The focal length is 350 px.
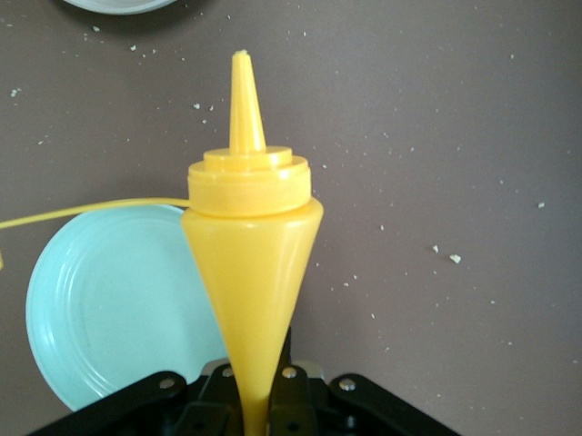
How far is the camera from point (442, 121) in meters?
0.282

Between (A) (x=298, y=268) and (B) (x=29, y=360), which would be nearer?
(A) (x=298, y=268)

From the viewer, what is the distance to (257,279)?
3.86 inches

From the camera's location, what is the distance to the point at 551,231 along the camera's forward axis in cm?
27.8

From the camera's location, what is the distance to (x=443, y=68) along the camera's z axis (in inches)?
11.01

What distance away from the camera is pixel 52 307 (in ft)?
1.007

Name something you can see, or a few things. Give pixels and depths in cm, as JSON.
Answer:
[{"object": "yellow squeeze bottle", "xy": [250, 263], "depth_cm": 9.6}]

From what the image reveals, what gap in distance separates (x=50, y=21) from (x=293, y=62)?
0.221 meters

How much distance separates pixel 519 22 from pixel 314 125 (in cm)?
17.8

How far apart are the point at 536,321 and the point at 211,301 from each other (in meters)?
0.289

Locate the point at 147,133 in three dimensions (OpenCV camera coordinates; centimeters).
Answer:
(-12.7, -7.5, 30.5)

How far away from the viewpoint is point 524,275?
281mm

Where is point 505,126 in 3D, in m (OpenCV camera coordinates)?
(0.168, -0.074, 0.277)

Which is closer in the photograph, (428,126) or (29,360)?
(428,126)

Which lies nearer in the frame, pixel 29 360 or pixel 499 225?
pixel 499 225

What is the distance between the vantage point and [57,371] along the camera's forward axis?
0.989ft

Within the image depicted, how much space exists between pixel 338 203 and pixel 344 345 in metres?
0.120

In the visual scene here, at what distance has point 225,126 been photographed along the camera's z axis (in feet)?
0.980
